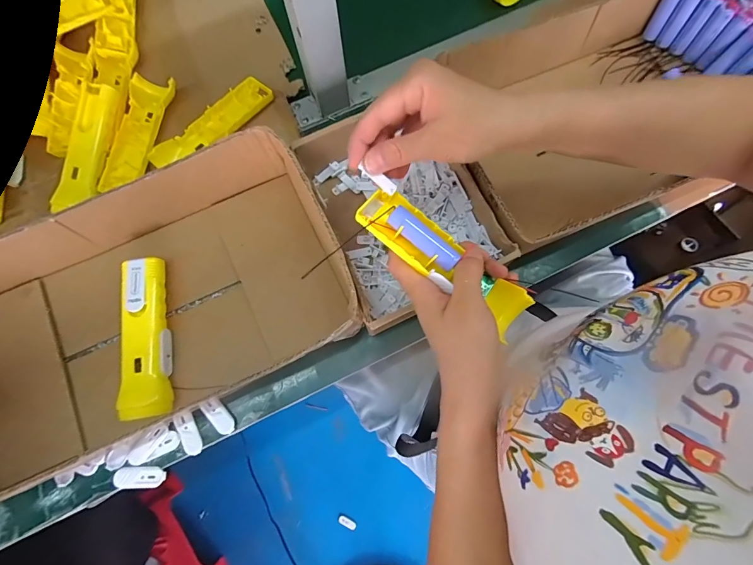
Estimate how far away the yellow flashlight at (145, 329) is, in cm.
38.4
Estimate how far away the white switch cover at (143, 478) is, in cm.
38.2
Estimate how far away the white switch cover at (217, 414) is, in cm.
39.3
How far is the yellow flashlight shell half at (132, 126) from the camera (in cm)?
45.4
